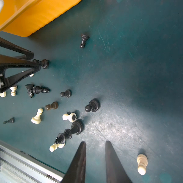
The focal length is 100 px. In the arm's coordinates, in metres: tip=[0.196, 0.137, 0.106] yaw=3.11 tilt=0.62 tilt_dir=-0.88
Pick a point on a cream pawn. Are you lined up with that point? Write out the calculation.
Cream pawn: pixel (142, 163)
Where the gripper would land if it went straight down: (116, 119)
Offset right in the image ≈ 0.043 m
Offset up in the image ≈ -0.053 m
Image right, in the arm's axes = (cos(yaw), sin(yaw)) = (cos(3.11), sin(3.11)) = (-1.000, 0.032)
Image up, in the arm's axes = (-sin(yaw), cos(yaw)) = (-0.032, -1.000)
Move = offset right * image right + offset up * image up = 0.043 * (-1.000, 0.032) + (-0.053) * (-0.032, -1.000) = (-0.041, 0.054) m
Target = tip + move = (0.196, 0.137) + (-0.041, 0.054) = (0.155, 0.191) m
Distance to move = sqrt((-0.041)^2 + 0.054^2) = 0.068 m
Lined up (within 0.02 m)? 0.068 >= 0.02, so no
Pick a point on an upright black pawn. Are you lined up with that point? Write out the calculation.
Upright black pawn: pixel (45, 63)
Where the gripper would land if it went straight down: (116, 119)
Offset right in the image ≈ -0.164 m
Offset up in the image ≈ 0.104 m
Image right, in the arm's axes = (cos(yaw), sin(yaw)) = (cos(3.11), sin(3.11)) = (-1.000, 0.032)
Image up, in the arm's axes = (-sin(yaw), cos(yaw)) = (-0.032, -1.000)
Move = offset right * image right + offset up * image up = -0.164 * (-1.000, 0.032) + 0.104 * (-0.032, -1.000) = (0.161, -0.109) m
Target = tip + move = (0.196, 0.137) + (0.161, -0.109) = (0.357, 0.028) m
Distance to move = sqrt(0.161^2 + (-0.109)^2) = 0.194 m
Lined up (within 0.02 m)? 0.194 >= 0.02, so no
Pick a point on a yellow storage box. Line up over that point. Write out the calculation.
Yellow storage box: pixel (39, 17)
Where the gripper would land if it went straight down: (116, 119)
Offset right in the image ≈ -0.147 m
Offset up in the image ≈ 0.183 m
Image right, in the arm's axes = (cos(yaw), sin(yaw)) = (cos(3.11), sin(3.11)) = (-1.000, 0.032)
Image up, in the arm's axes = (-sin(yaw), cos(yaw)) = (-0.032, -1.000)
Move = offset right * image right + offset up * image up = -0.147 * (-1.000, 0.032) + 0.183 * (-0.032, -1.000) = (0.141, -0.188) m
Target = tip + move = (0.196, 0.137) + (0.141, -0.188) = (0.337, -0.051) m
Distance to move = sqrt(0.141^2 + (-0.188)^2) = 0.235 m
Lined up before moving (within 0.02 m)? 0.235 >= 0.02, so no
